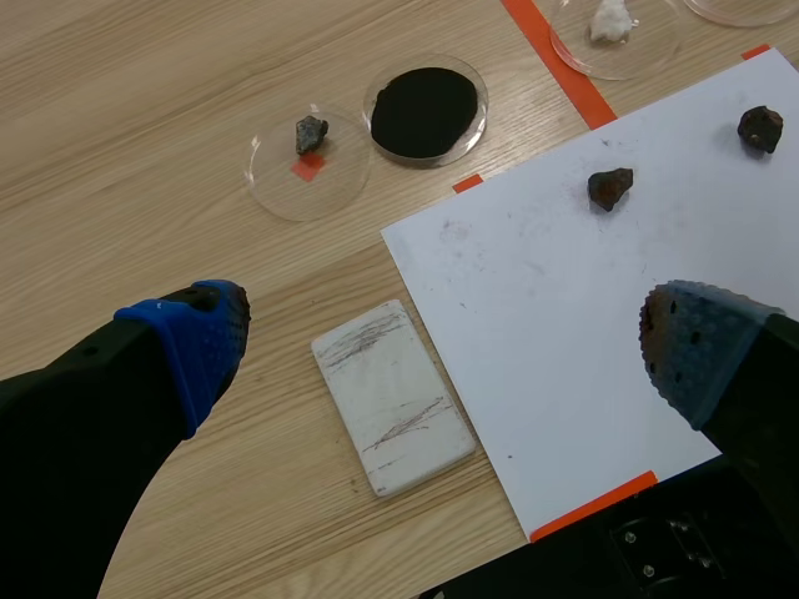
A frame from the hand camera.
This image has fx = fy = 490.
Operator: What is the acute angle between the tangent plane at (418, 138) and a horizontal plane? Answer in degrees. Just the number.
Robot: 1
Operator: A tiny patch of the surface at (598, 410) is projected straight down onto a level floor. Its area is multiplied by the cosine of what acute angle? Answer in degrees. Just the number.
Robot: 1
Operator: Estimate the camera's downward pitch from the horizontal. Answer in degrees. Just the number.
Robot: 70
